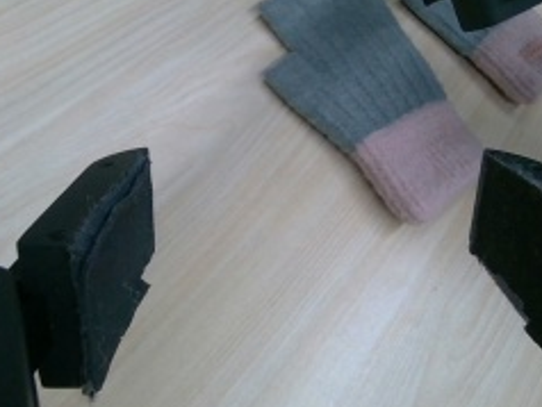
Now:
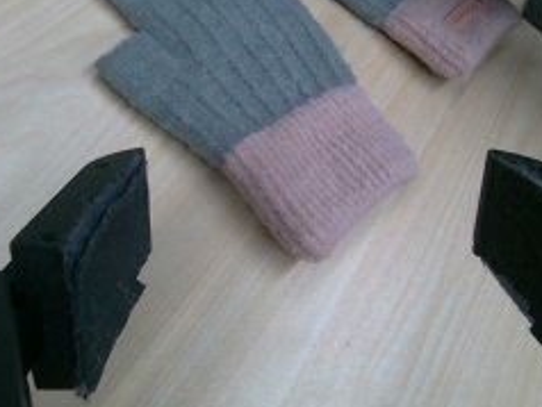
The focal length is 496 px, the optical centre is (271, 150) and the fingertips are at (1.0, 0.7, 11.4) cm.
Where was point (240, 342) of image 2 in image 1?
[359, 279]
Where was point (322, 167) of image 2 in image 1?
[423, 159]
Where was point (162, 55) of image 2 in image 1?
[309, 70]
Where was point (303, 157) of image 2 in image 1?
[410, 151]
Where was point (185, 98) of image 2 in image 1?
[327, 102]
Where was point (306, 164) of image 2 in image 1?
[412, 156]
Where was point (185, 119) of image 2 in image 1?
[327, 117]
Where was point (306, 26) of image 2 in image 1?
[410, 52]
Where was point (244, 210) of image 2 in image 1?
[365, 185]
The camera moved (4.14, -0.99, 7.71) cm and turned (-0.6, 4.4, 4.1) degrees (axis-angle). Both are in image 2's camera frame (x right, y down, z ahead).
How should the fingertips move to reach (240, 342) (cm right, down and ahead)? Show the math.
In image 1: (359, 279)
Lens distortion: small
Without the rotation = (359, 279) rotated by (0.6, -4.4, -4.1) degrees = (329, 267)
Shift in x = 329 - 240 = 89 px
Pixels from centre = 329 - 271 = 58 px
Depth = (focal length * move right - pixels from centre * move ahead) / shift = (496 * 4.14 - 58 * 7.71) / 89 = (2053.44 - 447.18) / 89 = 1606.26 / 89 = 18.0 cm
Right of the camera = (x - centre x) * depth / focal length = (240 - 271) * 18.0 / 496 = -1.1 cm
Down from the camera = (y - centre y) * depth / focal length = (342 - 150) * 18.0 / 496 = 7.0 cm
From the fingertips = (right, down, depth) - fingertips = (-1.1, 7.0, 18.0) - (1.0, 0.7, 11.4) = (-2.1, 6.3, 6.6) cm
If I closed now, would that point be between the fingertips? no
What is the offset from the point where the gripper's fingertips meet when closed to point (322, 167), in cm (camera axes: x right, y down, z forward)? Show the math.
In image 1: (423, 159)
Lens distortion: small
Without the rotation = (423, 159) rotated by (0.6, -4.4, -4.1) degrees = (382, 144)
Shift in x = 382 - 322 = 60 px
Pixels from centre = 382 - 271 = 111 px
Depth = (focal length * move right - pixels from centre * move ahead) / shift = (496 * 4.14 - 111 * 7.71) / 60 = (2053.44 - 855.81) / 60 = 1197.63 / 60 = 20.0 cm
Right of the camera = (x - centre x) * depth / focal length = (322 - 271) * 20.0 / 496 = 2.1 cm
Down from the camera = (y - centre y) * depth / focal length = (167 - 150) * 20.0 / 496 = 0.7 cm
From the fingertips = (right, down, depth) - fingertips = (2.1, 0.7, 20.0) - (1.0, 0.7, 11.4) = (1.1, 0.0, 8.6) cm
If I closed now, would that point be between the fingertips? no
